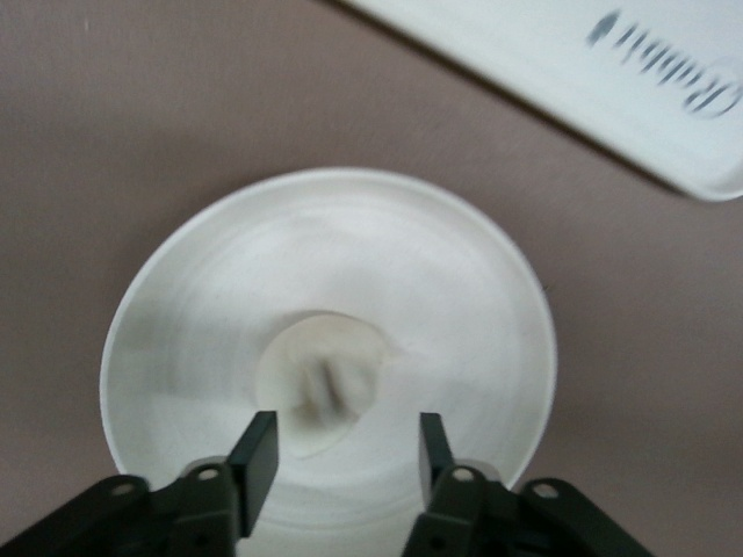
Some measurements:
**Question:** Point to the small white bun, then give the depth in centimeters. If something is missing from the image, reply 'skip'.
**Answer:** 319,376, 20.6 centimeters

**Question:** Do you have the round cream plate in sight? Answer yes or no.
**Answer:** yes

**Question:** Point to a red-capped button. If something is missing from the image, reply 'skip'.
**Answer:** skip

